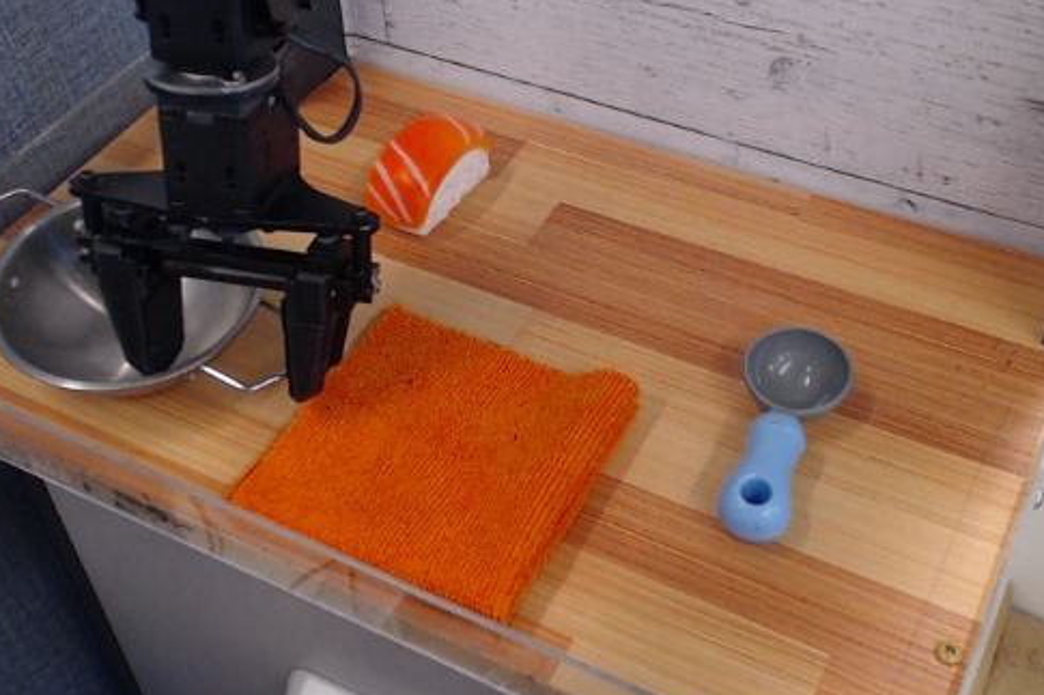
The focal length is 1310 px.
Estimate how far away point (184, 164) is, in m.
0.401
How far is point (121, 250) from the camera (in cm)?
42.0
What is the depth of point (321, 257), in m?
0.416
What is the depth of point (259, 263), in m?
0.422
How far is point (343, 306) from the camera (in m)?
0.442
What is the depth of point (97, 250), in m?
0.420
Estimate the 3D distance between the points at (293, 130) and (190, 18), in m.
0.066
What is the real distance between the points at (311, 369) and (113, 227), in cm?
7.9
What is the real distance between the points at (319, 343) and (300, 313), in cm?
1.2
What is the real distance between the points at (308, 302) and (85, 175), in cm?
8.7
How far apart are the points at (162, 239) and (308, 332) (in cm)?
5.9
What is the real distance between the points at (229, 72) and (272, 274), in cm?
7.1
